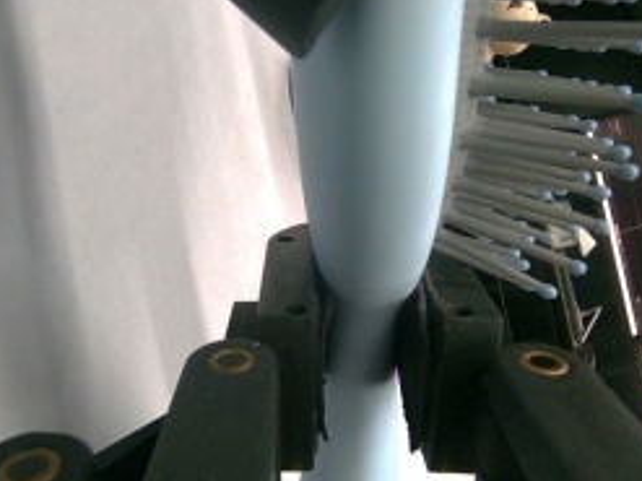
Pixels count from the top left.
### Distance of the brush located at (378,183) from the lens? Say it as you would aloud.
three inches

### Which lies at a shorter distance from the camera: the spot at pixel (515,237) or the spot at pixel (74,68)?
the spot at pixel (515,237)

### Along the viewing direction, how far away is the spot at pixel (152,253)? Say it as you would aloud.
six inches

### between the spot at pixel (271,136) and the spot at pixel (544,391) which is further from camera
the spot at pixel (271,136)

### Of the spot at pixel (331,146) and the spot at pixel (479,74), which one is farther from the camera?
the spot at pixel (479,74)

